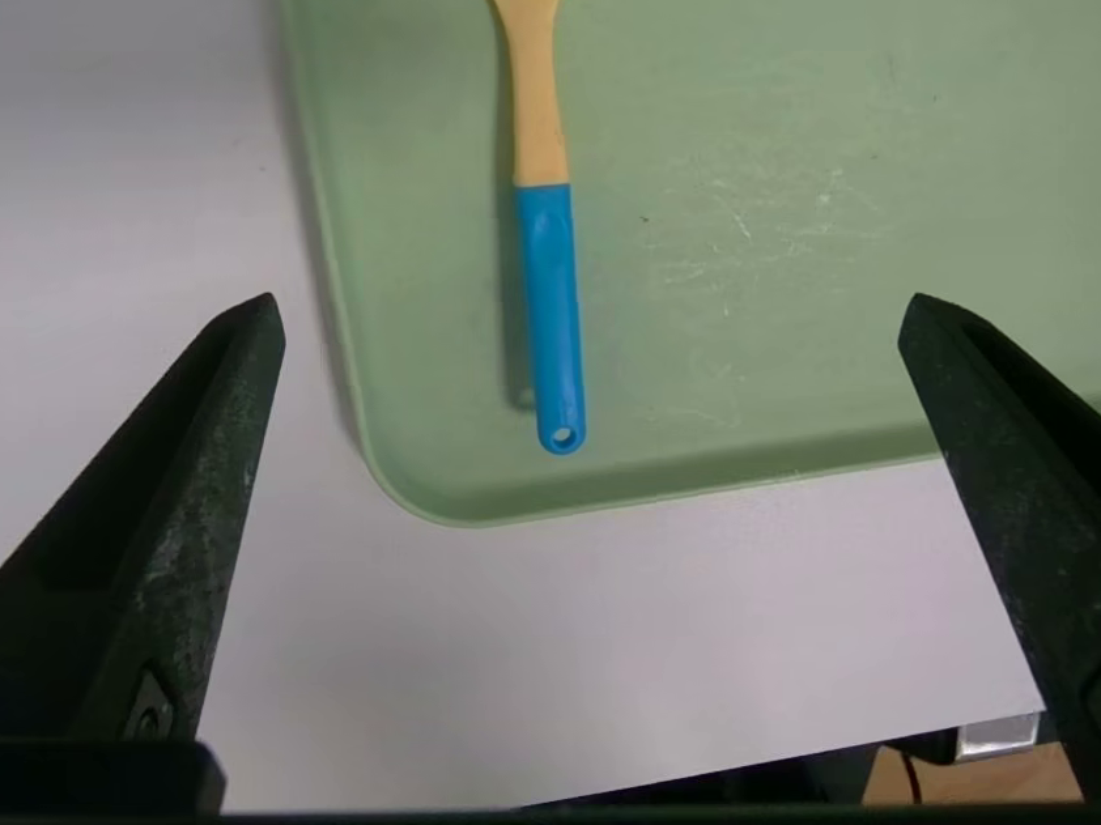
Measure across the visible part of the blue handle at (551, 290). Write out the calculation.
Actual size: about 7.7 cm
Edge pixels: (542, 186), (567, 454)
Size in pixels = sqrt((567 - 542)^2 + (454 - 186)^2) = 269 px
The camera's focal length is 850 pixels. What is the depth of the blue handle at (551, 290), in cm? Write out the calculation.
Distance from the camera = focal length * actual size / size in pixels = 850 * 7.7 / 269 = 24.3 cm
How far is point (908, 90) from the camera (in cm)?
23.6
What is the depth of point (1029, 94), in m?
0.241
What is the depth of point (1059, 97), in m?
0.242
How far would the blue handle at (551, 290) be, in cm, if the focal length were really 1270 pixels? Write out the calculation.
Distance from the camera = focal length * actual size / size in pixels = 1270 * 7.7 / 269 = 36.4 cm
